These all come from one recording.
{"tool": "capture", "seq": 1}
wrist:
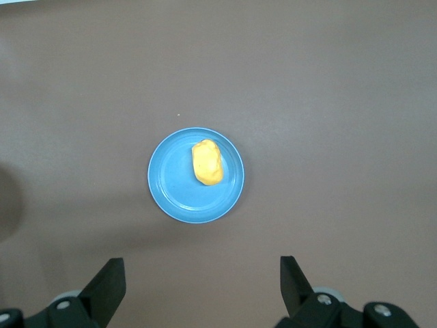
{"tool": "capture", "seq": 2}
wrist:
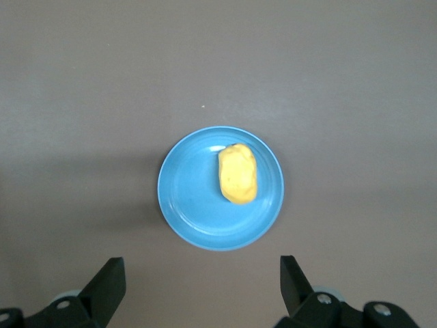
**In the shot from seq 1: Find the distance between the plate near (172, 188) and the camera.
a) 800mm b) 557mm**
b

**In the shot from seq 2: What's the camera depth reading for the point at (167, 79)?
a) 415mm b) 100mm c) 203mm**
a

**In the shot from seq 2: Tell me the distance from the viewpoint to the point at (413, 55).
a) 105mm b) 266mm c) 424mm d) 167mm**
c

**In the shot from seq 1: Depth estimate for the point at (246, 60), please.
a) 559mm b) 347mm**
a

